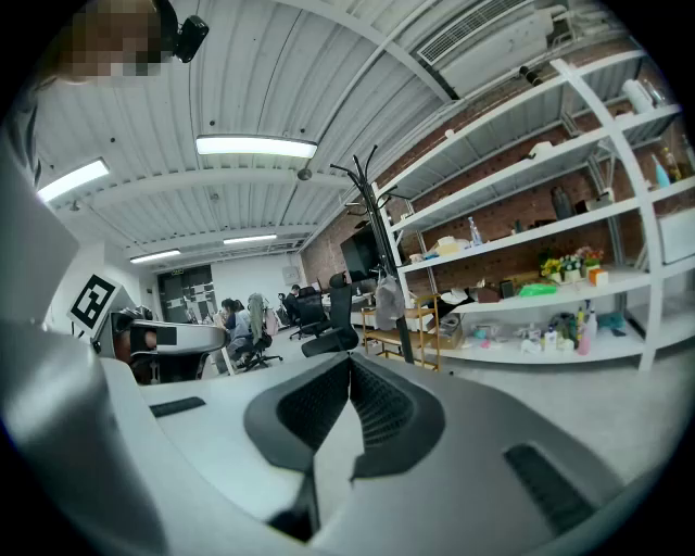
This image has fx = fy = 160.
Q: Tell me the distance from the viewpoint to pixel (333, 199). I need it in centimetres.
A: 333.2
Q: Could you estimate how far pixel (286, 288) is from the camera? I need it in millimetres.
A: 4915
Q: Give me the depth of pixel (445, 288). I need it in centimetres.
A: 179.0
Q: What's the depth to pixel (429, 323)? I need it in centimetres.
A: 144.6
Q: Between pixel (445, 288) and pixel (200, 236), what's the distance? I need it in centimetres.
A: 464.3
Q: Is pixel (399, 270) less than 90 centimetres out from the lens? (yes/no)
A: no
